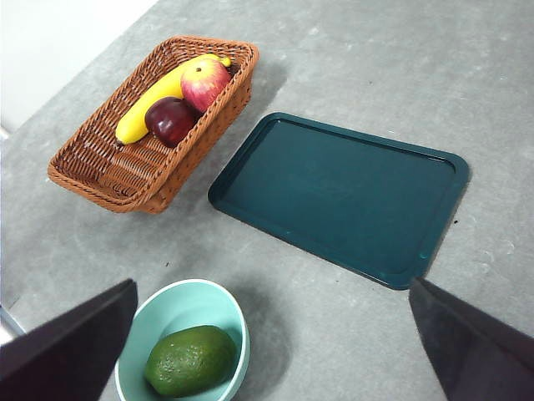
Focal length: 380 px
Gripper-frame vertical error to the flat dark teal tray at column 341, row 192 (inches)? Down by 2.9 inches.
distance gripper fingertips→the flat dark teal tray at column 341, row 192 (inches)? 12.2 inches.
